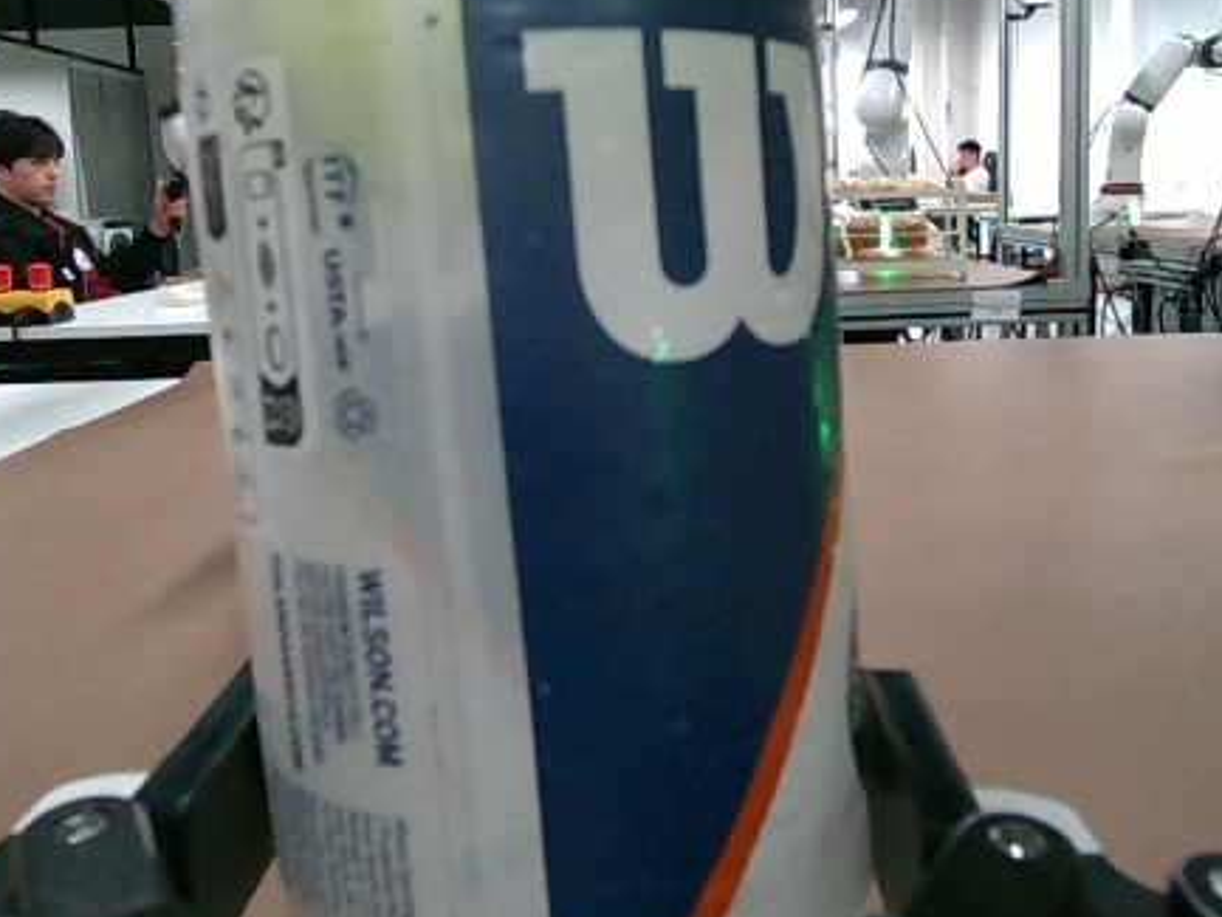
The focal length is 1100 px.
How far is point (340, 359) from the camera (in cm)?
10.0
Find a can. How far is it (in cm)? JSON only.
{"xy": [500, 55], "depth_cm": 9.4}
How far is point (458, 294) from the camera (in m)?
0.097
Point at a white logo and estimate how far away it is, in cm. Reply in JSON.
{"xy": [661, 317], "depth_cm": 10.1}
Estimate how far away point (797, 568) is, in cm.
11.1
